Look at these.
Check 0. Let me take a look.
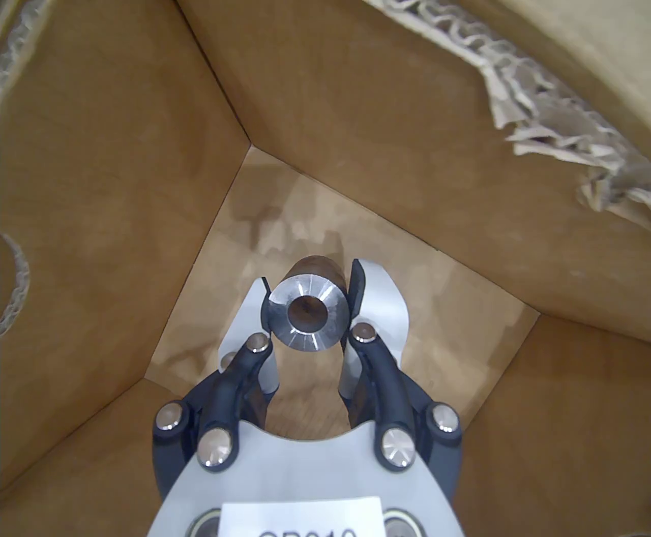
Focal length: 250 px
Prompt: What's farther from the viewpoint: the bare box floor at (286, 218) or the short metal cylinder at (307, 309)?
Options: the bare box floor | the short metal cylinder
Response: the bare box floor

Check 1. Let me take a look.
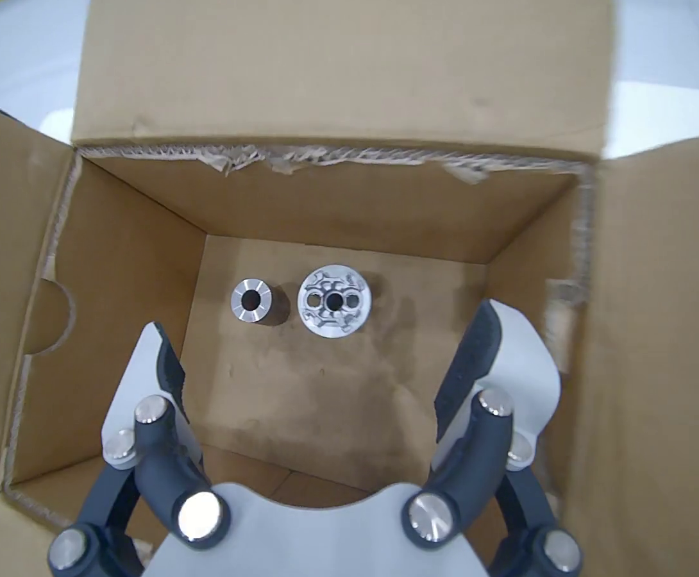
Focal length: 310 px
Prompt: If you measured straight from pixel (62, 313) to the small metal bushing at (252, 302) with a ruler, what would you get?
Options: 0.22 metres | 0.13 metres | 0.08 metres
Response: 0.13 metres

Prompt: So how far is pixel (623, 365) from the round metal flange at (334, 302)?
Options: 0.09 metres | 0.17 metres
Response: 0.17 metres

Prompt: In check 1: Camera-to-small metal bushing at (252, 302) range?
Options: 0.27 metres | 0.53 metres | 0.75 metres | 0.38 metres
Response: 0.27 metres

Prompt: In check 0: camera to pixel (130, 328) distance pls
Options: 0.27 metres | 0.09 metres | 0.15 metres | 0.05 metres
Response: 0.15 metres

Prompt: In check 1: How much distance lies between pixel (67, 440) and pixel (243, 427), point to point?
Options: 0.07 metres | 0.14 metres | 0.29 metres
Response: 0.14 metres

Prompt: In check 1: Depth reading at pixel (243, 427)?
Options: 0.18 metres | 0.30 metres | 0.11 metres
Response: 0.30 metres

